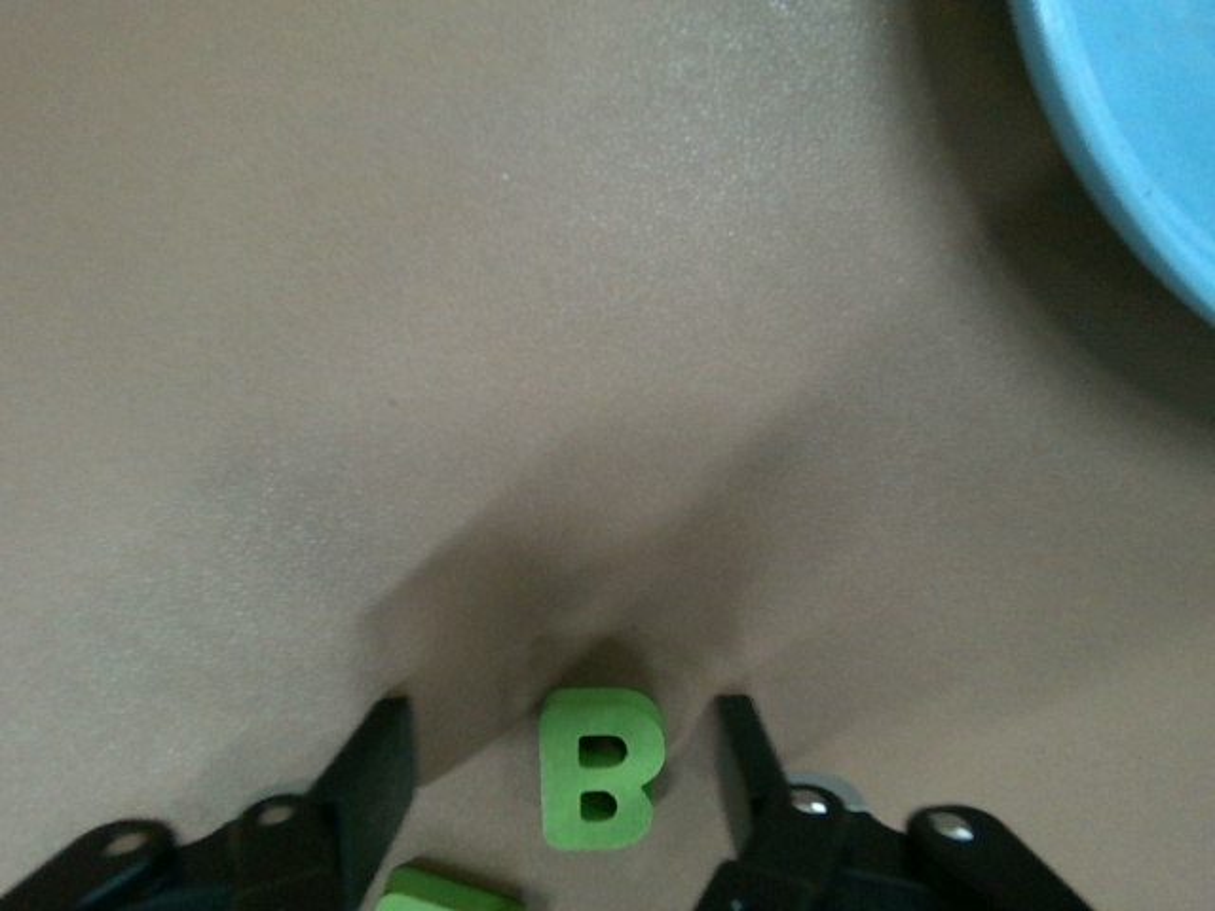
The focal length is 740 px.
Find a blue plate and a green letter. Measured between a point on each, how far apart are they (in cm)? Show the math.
Blue plate: at (1121, 67), depth ≈ 11.9 cm
Green letter: at (600, 735), depth ≈ 14.4 cm
Gap across the image ≈ 14.6 cm
Depth gap = 14.4 − 11.9 = 2.5 cm
Distance = √(gap across the image² + depth gap²) = √(14.6² + 2.5²) = 14.8 cm
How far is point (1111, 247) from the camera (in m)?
0.134
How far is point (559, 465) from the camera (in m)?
0.144
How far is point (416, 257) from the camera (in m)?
0.139
